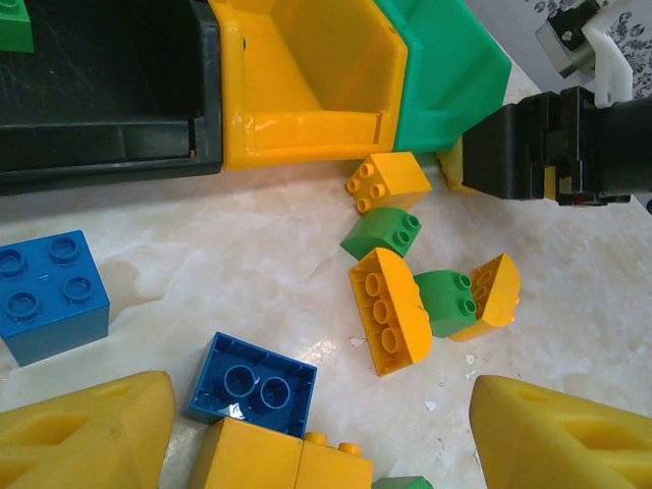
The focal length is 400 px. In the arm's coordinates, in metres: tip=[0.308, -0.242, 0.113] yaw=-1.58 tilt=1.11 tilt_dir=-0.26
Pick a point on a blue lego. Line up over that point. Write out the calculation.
Blue lego: pixel (250, 382)
Going straight down, the gripper lands at: (237, 436)
Gap right in the picture ~ 0.006 m
Gap up in the picture ~ 0.022 m
Picture right, in the arm's axes = (cos(yaw), sin(yaw)) = (cos(-1.58), sin(-1.58)) = (-0.009, -1.000)
Picture up, in the arm's axes = (-sin(yaw), cos(yaw)) = (1.000, -0.009)
Move = gap right * picture right + gap up * picture up = 0.006 * (-0.009, -1.000) + 0.022 * (1.000, -0.009) = (0.022, -0.006) m
Target = tip + move = (0.308, -0.242) + (0.022, -0.006) = (0.330, -0.248) m
Length of the move = sqrt(0.022**2 + (-0.006)**2) = 0.023 m
Already lined up (within 0.02 m)? 0.023 >= 0.02, so no
